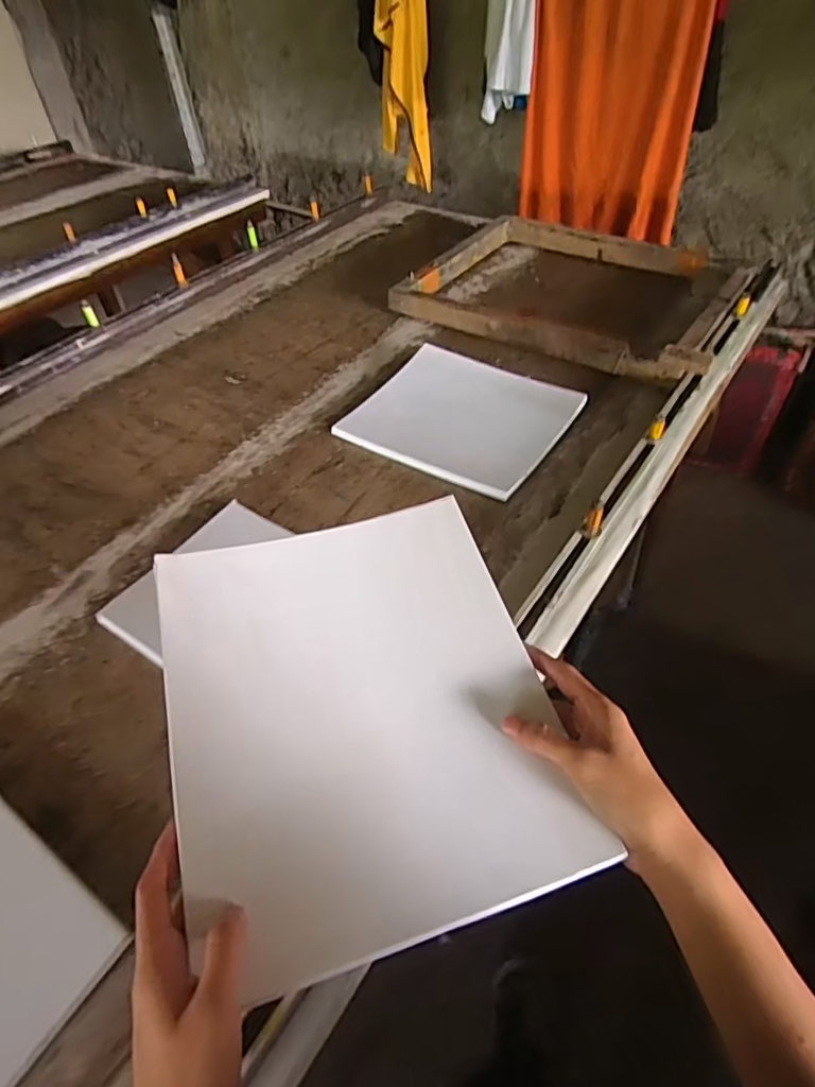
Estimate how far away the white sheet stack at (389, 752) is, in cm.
38.8
